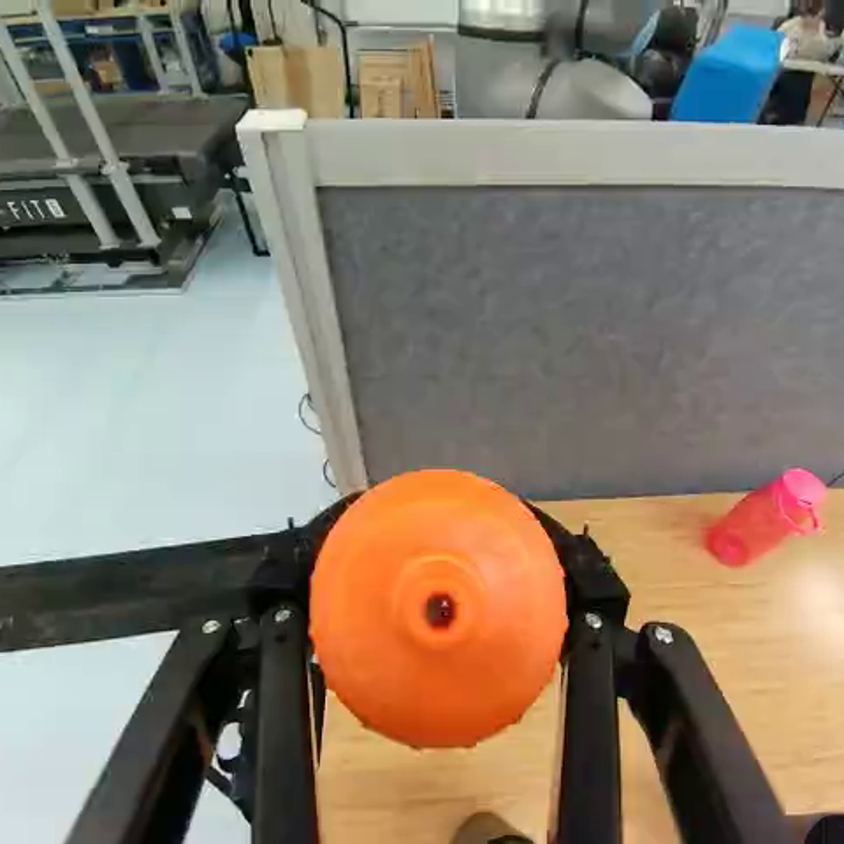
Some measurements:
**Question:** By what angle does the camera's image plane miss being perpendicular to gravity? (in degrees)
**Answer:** 41 degrees

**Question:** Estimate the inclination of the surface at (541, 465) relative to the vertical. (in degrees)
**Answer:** 4 degrees

